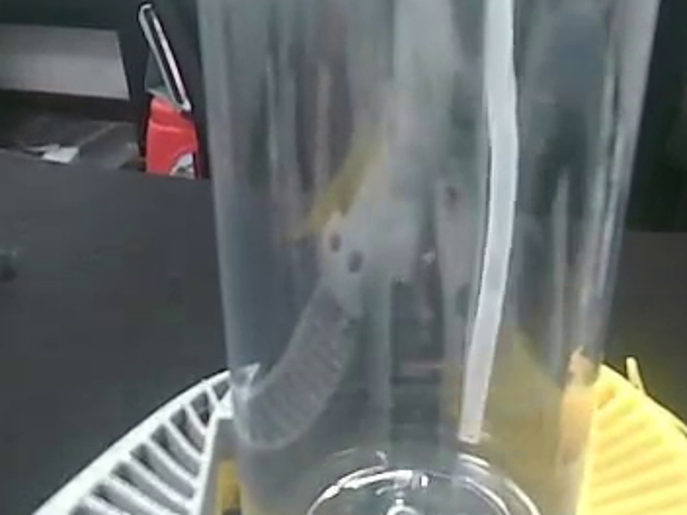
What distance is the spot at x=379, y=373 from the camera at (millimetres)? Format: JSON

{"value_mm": 90}

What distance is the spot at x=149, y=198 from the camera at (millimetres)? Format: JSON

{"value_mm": 509}

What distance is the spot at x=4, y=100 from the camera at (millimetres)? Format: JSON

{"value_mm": 2189}

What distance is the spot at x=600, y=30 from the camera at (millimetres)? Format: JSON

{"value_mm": 75}

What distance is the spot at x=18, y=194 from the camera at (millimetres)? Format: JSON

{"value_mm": 522}

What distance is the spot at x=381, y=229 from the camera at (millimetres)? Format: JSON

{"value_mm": 82}

